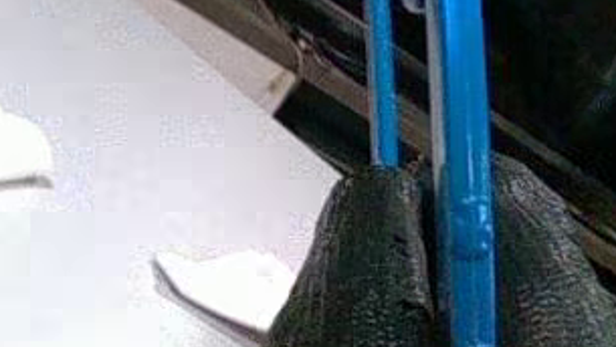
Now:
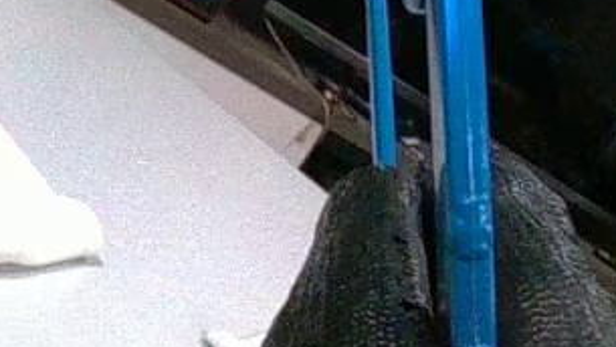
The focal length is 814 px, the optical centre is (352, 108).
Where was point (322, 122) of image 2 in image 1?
[295, 71]
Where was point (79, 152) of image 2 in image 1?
[34, 79]
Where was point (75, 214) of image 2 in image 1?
[24, 136]
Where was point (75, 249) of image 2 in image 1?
[23, 169]
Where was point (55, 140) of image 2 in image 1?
[10, 66]
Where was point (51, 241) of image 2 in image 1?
out of view
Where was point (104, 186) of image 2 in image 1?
[58, 113]
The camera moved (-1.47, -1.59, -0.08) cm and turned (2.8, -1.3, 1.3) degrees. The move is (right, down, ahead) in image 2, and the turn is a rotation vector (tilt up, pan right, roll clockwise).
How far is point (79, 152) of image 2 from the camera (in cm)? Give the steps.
In image 1: (34, 79)
Lens distortion: small
Corrected for the turn = (34, 79) rotated by (-2.8, 1.3, -1.3) degrees = (55, 126)
Disparity in y = 126 − 152 = -26 px
Pixels from centre = 126 − 108 = 18 px
Depth = (focal length × move down − pixels from centre × move ahead) / disparity = (814 × (-1.59) − 18 × (-0.08)) / (-26) = (-1294.26 − (-1.44)) / (-26) = -1292.82 / (-26) = 49.7 cm
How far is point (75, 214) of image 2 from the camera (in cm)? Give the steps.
In image 1: (24, 136)
Lens distortion: small
Corrected for the turn = (24, 136) rotated by (-2.8, 1.3, -1.3) degrees = (45, 183)
Disparity in y = 183 − 214 = -31 px
Pixels from centre = 183 − 108 = 75 px
Depth = (focal length × move down − pixels from centre × move ahead) / disparity = (814 × (-1.59) − 75 × (-0.08)) / (-31) = (-1294.26 − (-6)) / (-31) = -1288.26 / (-31) = 41.6 cm
